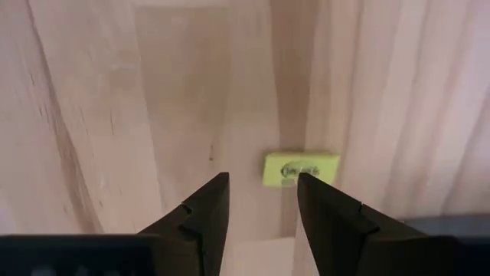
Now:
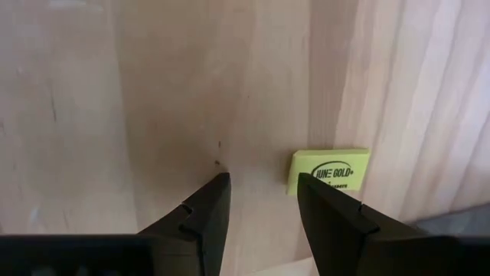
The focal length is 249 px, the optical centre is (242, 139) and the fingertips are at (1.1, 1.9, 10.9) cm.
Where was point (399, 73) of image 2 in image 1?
[361, 95]
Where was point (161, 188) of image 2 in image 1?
[176, 177]
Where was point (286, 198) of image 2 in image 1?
[263, 187]
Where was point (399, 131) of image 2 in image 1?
[368, 140]
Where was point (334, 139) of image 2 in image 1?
[304, 143]
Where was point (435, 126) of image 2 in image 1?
[409, 138]
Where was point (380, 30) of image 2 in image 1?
[337, 64]
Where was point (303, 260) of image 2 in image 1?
[285, 238]
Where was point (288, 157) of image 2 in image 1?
[264, 156]
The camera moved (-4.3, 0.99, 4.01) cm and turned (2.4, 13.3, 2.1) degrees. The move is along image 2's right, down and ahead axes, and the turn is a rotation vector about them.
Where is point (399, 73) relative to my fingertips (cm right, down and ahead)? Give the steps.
Same point in image 1: (361, 95)
Lens distortion: small
Corrected for the turn = (361, 95) rotated by (-2.4, -13.3, -2.1) degrees = (294, 106)
Shift in x = 294 - 399 = -105 px
Pixels from centre = 294 - 242 = 52 px
Depth = (focal length × move right - pixels from centre × move ahead) / shift = (249 × (-4.3) - 52 × 4.01) / (-105) = (-1070.7 - 208.52) / (-105) = -1279.22 / (-105) = 12.2 cm
Right of the camera = (x - centre x) × depth / focal length = (399 - 242) × 12.2 / 249 = 7.7 cm
Down from the camera = (y - centre y) × depth / focal length = (73 - 139) × 12.2 / 249 = -3.2 cm
Offset = (right, down, depth) - fingertips = (7.7, -3.2, 12.2) - (1.1, 1.9, 10.9) = (6.6, -5.1, 1.3) cm
Between the fingers? no
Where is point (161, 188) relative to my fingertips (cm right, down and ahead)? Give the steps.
Same point in image 1: (176, 177)
Lens distortion: small
Corrected for the turn = (176, 177) rotated by (-2.4, -13.3, -2.1) degrees = (110, 196)
Shift in x = 110 - 161 = -51 px
Pixels from centre = 110 - 242 = -132 px
Depth = (focal length × move right - pixels from centre × move ahead) / shift = (249 × (-4.3) - (-132) × 4.01) / (-51) = (-1070.7 - (-529.32)) / (-51) = -541.38 / (-51) = 10.6 cm
Right of the camera = (x - centre x) × depth / focal length = (161 - 242) × 10.6 / 249 = -3.4 cm
Down from the camera = (y - centre y) × depth / focal length = (188 - 139) × 10.6 / 249 = 2.1 cm
Offset = (right, down, depth) - fingertips = (-3.4, 2.1, 10.6) - (1.1, 1.9, 10.9) = (-4.5, 0.2, -0.3) cm
Between the fingers? maybe
